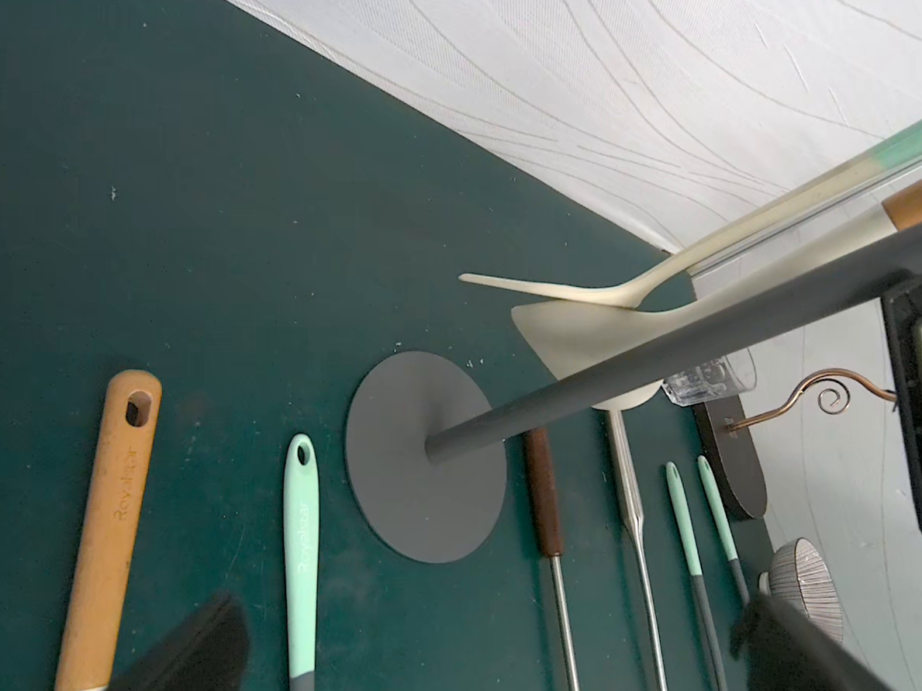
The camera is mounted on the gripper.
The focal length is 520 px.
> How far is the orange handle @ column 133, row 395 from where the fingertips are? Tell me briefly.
The gap is 0.230 m.
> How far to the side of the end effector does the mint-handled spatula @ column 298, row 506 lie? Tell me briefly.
Around 0.107 m to the left.
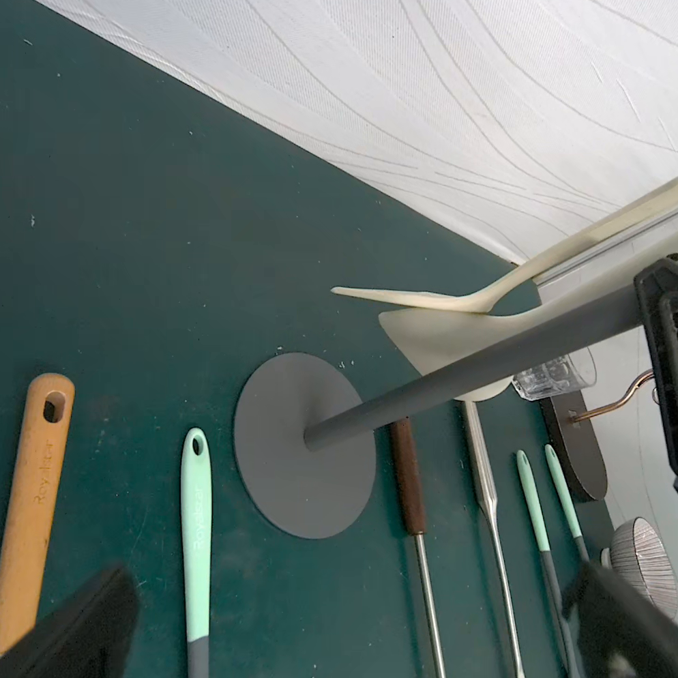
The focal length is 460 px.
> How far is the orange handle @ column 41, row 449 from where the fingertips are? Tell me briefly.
The gap is 0.214 m.
